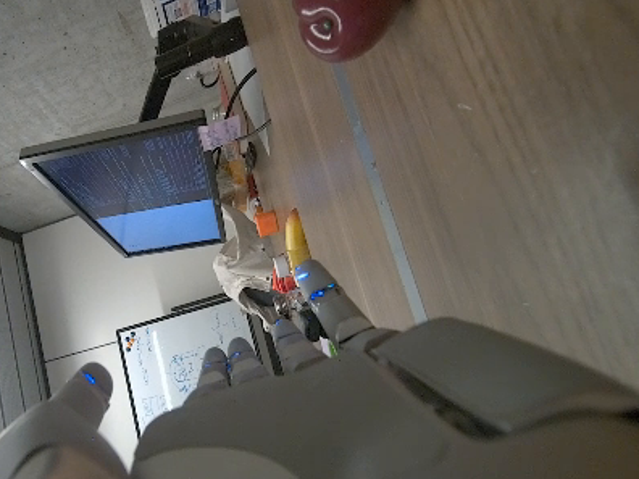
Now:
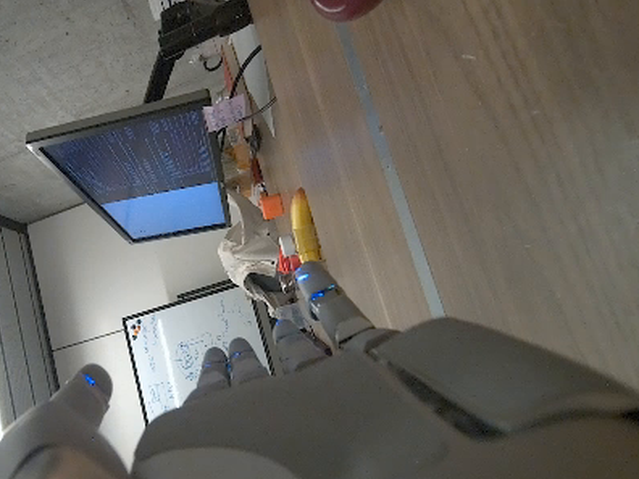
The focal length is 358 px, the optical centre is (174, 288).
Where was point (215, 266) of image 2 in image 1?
[210, 281]
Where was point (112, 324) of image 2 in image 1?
[106, 336]
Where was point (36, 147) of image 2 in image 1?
[29, 163]
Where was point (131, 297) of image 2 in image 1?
[125, 310]
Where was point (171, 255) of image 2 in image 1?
[166, 270]
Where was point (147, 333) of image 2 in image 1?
[141, 345]
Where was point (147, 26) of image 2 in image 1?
[145, 42]
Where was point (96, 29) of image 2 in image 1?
[93, 44]
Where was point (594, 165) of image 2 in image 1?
[597, 233]
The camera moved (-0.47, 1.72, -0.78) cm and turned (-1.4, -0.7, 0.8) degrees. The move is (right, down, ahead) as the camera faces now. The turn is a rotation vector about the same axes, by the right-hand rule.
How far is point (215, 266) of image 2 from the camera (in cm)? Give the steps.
Same point in image 1: (210, 281)
Lens distortion: small
Without the rotation = (210, 281) rotated by (1.4, 0.7, -0.8) degrees = (214, 272)
Disparity in y = 272 − 266 = 6 px, too small to triangulate
Depth by eye ≈ 228.9 cm
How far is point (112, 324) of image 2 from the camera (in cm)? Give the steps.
Same point in image 1: (106, 336)
Lens distortion: small
Without the rotation = (106, 336) rotated by (1.4, 0.7, -0.8) degrees = (111, 328)
Disparity in y = 328 − 324 = 4 px, too small to triangulate
Depth by eye ≈ 238.5 cm
